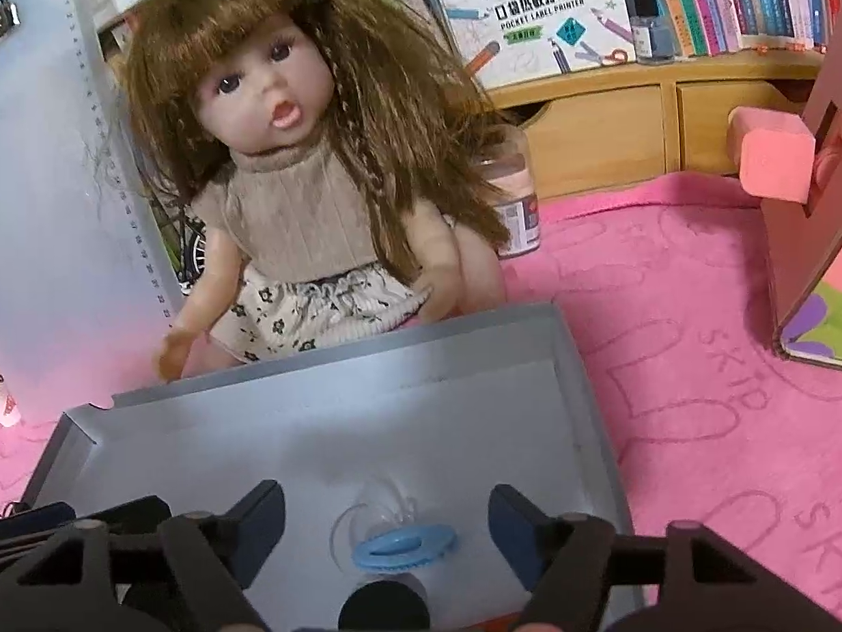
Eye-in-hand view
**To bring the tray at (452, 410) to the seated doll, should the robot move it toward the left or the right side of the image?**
left

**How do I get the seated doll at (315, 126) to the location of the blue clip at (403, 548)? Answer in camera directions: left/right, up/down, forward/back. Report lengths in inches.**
right by 1.6 inches; down by 7.4 inches; back by 1.7 inches

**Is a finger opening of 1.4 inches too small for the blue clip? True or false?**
false

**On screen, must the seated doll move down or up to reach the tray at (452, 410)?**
down

